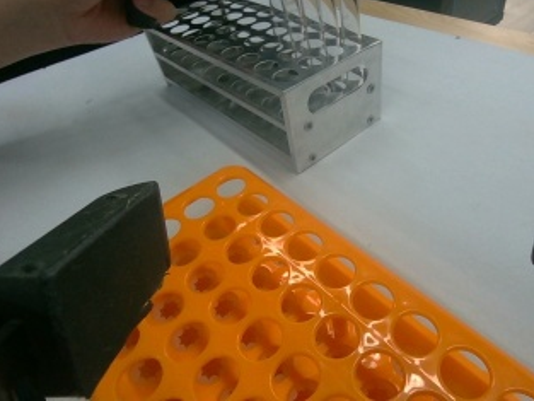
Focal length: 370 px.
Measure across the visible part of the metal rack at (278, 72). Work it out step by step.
Physical size ~ 11.2 cm
Edge pixels: (232, 119), (306, 14)
Apparent size = sqrt((306 - 232)**2 + (119 - 14)**2) = 128 px
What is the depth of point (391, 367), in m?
0.143
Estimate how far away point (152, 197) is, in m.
0.079
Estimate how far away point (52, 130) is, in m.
0.384
